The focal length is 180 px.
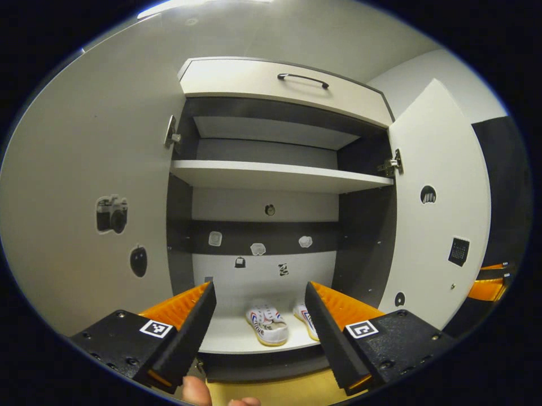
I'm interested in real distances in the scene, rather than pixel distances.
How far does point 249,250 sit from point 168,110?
17.72 inches

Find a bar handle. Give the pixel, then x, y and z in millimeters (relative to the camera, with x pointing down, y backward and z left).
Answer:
(325, 85), at (-292, -305, -124)

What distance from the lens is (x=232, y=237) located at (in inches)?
19.77

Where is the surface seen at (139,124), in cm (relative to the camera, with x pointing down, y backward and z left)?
(-9.1, -12.9, 13.0)

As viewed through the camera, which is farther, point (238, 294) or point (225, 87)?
point (238, 294)

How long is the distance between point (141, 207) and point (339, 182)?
1.205 ft

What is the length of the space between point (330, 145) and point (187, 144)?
43.7cm

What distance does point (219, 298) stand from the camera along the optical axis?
1.575 feet

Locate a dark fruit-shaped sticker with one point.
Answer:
(138, 261)

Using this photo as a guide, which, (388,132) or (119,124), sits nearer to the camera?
(119,124)

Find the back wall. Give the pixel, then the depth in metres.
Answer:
(262, 270), 0.515 metres

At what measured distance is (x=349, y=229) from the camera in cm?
52.0

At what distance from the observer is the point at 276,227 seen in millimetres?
531

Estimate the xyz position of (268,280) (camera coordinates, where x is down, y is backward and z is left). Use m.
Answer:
(0.276, -0.518, 0.006)

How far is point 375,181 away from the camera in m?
0.342

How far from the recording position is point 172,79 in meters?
0.169

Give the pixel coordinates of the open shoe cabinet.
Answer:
[280, 90]

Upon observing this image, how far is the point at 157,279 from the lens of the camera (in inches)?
6.98

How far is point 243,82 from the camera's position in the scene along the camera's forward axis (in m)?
0.272

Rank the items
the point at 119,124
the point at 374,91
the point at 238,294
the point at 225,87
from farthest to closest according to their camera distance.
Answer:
1. the point at 238,294
2. the point at 374,91
3. the point at 225,87
4. the point at 119,124

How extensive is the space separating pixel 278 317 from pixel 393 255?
12.69 inches
